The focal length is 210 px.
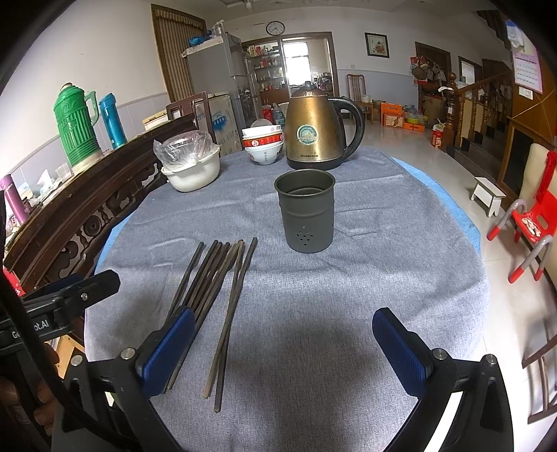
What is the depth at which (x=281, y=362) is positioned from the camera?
20.1 centimetres

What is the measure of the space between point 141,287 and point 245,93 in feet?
10.600

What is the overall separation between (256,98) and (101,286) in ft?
12.981

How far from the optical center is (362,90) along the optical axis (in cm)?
321.9

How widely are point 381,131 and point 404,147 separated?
0.862 metres

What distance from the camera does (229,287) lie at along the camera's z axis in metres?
0.285

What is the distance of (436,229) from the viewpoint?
30.1 centimetres

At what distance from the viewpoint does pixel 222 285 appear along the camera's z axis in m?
0.288

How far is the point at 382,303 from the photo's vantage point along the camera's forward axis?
23.2 centimetres

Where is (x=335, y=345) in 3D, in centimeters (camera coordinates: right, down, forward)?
(5.6, 10.7, 20.5)

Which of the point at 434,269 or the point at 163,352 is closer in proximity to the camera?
the point at 163,352

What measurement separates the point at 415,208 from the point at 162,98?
102.21 inches

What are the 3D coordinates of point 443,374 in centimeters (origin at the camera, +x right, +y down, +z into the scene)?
(5.7, 4.6, 4.9)

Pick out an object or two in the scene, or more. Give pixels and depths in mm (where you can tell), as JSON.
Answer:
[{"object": "cup", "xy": [306, 210], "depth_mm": 260}, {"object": "red chair", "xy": [533, 223]}, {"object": "chopsticks", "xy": [215, 289], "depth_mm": 277}]

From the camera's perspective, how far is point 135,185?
564mm

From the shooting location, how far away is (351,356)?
0.193m

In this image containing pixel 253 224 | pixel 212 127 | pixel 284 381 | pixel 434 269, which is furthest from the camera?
pixel 212 127

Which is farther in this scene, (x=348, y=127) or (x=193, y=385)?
(x=348, y=127)
